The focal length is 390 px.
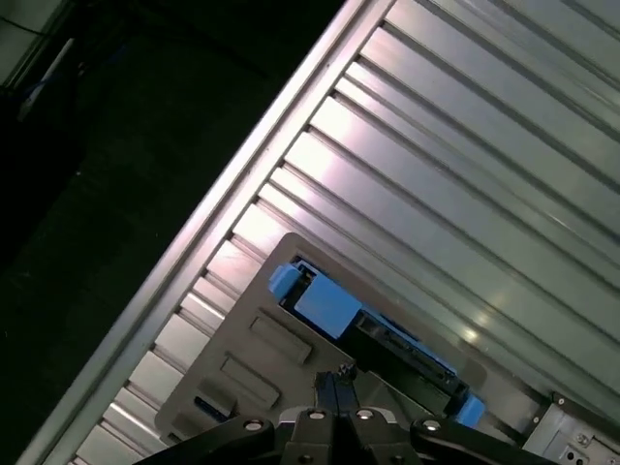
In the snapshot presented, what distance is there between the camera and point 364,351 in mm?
186

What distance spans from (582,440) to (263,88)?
1.115 m

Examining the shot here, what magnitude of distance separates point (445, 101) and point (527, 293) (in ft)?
0.617

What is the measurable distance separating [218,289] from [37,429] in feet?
3.951

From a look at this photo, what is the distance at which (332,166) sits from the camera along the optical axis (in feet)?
1.132

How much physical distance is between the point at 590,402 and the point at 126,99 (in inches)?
50.63

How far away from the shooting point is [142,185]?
1152 millimetres

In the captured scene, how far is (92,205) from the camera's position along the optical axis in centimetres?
115.1

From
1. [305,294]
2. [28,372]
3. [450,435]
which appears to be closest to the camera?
[450,435]

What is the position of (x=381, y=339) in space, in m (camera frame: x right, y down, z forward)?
(0.035, 0.049, 0.187)

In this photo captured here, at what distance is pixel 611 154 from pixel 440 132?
6.23 inches

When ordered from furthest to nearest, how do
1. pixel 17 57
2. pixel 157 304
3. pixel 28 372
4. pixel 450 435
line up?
pixel 28 372 → pixel 17 57 → pixel 157 304 → pixel 450 435

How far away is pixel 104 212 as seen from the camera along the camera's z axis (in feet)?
3.774

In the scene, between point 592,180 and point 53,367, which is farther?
point 53,367

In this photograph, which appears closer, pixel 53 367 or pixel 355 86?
pixel 355 86

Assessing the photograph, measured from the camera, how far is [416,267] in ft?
1.122

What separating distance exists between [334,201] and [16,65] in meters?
1.150

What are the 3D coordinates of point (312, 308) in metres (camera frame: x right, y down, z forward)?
(0.002, 0.033, 0.182)

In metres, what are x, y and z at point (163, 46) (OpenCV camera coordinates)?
(-0.447, -0.590, 1.169)

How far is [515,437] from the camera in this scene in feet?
1.112

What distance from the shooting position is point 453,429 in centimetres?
10.6

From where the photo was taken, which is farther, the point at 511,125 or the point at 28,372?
the point at 28,372

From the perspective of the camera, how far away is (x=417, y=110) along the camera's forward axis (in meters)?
0.347
